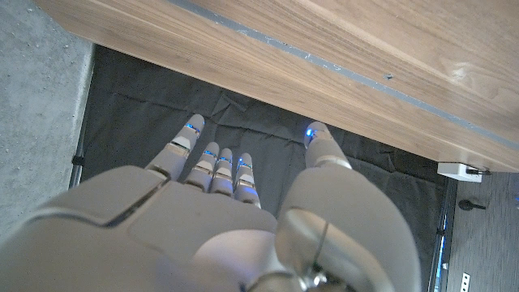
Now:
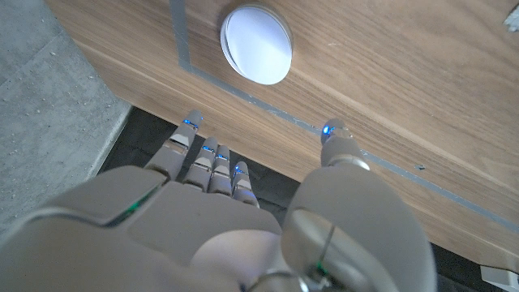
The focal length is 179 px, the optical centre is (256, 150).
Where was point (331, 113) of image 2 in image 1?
[300, 25]
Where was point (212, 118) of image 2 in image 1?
[183, 48]
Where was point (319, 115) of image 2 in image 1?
[290, 29]
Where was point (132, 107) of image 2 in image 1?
[94, 45]
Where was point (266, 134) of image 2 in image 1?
[241, 59]
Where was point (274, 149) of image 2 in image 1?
[253, 76]
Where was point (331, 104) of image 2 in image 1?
[299, 14]
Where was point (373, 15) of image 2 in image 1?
out of view
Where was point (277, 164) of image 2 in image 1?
[259, 92]
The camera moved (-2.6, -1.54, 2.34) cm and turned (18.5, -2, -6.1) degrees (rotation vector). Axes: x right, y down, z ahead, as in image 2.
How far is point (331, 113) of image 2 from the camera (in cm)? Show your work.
In image 1: (300, 25)
Lens distortion: small, but non-square pixels can throw off triangulation
Depth by eye ≈ 26.5 cm
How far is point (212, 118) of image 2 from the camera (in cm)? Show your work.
In image 1: (183, 48)
Lens distortion: small, but non-square pixels can throw off triangulation
Depth by eye ≈ 40.0 cm
